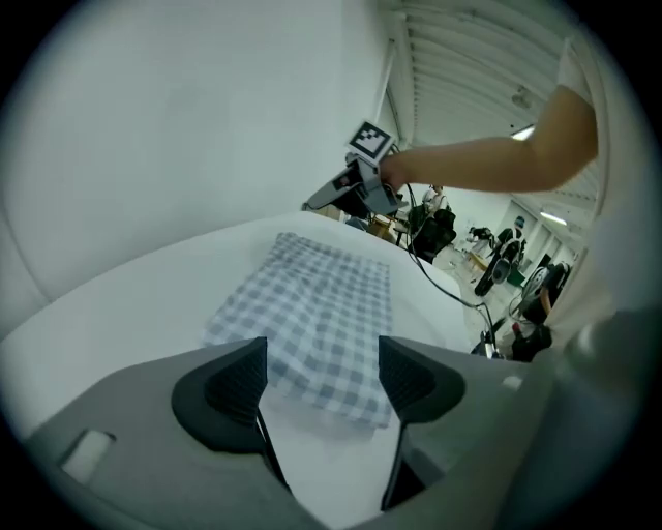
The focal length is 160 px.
depth of the spot at pixel (330,206) relative to the spot at pixel (375,369), how much more
Report lengths in metres. Just the number. Answer: 1.003
What distance is the spot at pixel (302,370) from the camera at, in metres? Just the number. Answer: 0.144
Of the spot at pixel (252,349) and the spot at pixel (437,320), which is a longer way from the camera? Answer: spot at pixel (437,320)
Estimate how far from the lens the spot at pixel (184,298) is. Report lengths in metres. Just the number. Answer: 0.182
Depth to the spot at pixel (354,382), please. Report lengths in metres. Just the number. Answer: 0.142
